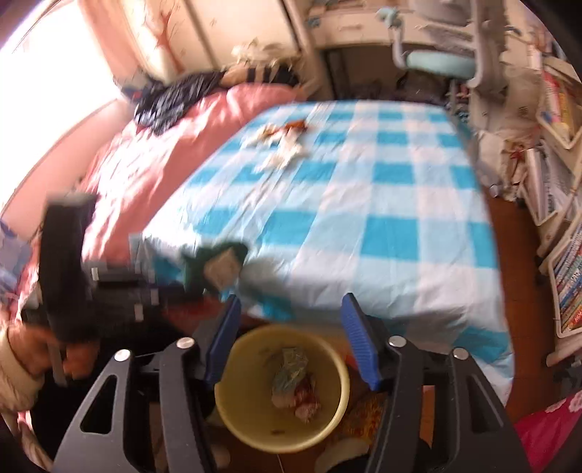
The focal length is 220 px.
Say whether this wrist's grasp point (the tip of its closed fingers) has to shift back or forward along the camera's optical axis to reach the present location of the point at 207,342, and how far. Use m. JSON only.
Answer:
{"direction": "back", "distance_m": 0.052}

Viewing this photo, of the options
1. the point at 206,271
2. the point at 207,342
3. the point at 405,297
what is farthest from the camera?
the point at 206,271

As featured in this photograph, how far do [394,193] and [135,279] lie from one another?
29.1 centimetres

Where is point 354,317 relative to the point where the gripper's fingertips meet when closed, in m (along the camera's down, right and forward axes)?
(-0.003, 0.028, -0.034)

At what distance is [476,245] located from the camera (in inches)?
6.02

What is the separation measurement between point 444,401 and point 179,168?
0.53 meters

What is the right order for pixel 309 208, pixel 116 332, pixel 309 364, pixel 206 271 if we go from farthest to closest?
pixel 309 364 > pixel 309 208 > pixel 206 271 > pixel 116 332

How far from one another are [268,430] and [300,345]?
0.623 ft

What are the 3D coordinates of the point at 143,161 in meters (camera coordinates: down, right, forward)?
(-0.223, -0.393, 0.472)

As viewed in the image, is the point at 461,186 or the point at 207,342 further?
the point at 461,186

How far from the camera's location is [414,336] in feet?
0.55

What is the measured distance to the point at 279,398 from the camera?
436 mm

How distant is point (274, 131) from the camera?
0.41 metres

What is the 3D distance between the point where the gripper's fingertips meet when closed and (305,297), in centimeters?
6.5

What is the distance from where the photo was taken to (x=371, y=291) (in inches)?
6.48

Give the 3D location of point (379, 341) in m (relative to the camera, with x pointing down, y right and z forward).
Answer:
(0.037, 0.034, 0.075)

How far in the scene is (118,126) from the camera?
103.1 centimetres

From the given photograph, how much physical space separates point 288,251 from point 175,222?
206 millimetres

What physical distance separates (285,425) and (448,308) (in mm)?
437

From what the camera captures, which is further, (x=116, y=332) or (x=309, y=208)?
(x=309, y=208)

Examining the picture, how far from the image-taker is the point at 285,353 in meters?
0.44

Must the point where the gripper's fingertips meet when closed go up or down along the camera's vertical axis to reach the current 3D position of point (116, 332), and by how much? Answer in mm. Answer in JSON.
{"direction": "down", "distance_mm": 23}

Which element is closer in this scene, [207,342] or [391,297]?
[207,342]

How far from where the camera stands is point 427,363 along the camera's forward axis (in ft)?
0.21

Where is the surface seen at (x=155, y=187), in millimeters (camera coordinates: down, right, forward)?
(-116, -276, 387)

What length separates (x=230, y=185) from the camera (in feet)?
1.11
